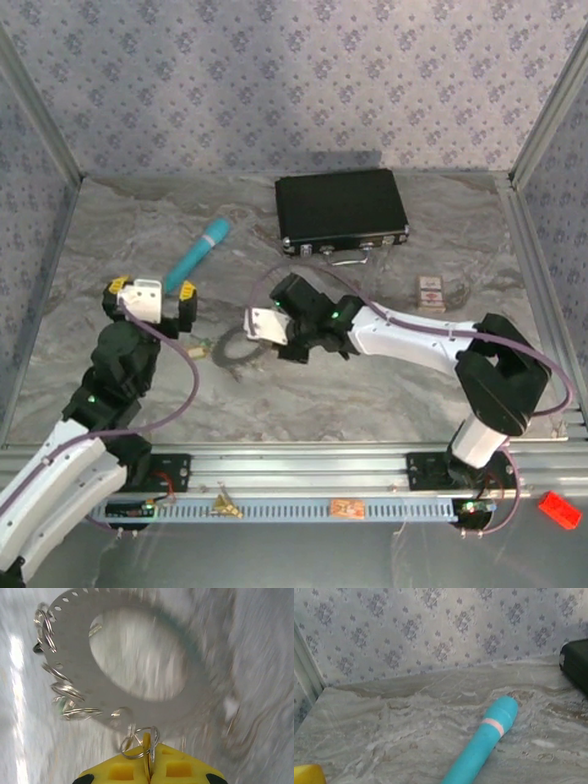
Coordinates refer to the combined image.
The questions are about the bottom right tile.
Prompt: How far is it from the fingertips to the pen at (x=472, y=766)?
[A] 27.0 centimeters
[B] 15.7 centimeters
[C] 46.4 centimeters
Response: A

